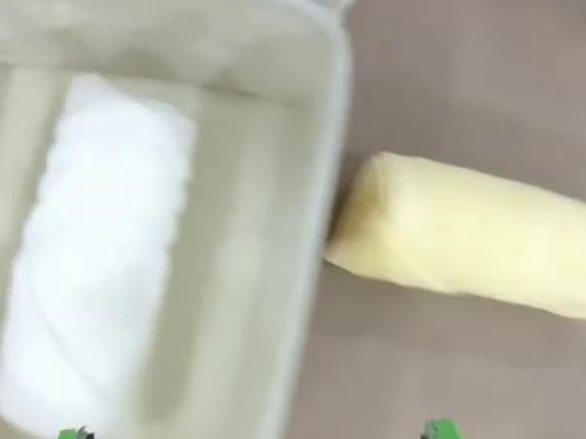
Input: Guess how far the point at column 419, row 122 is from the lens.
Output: 40.8 centimeters
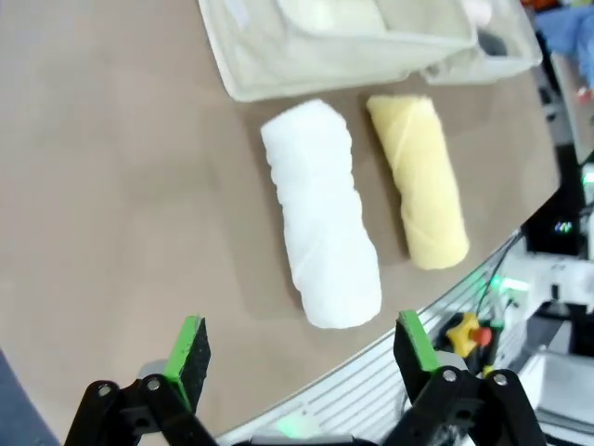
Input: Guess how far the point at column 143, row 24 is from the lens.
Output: 28.0 centimeters
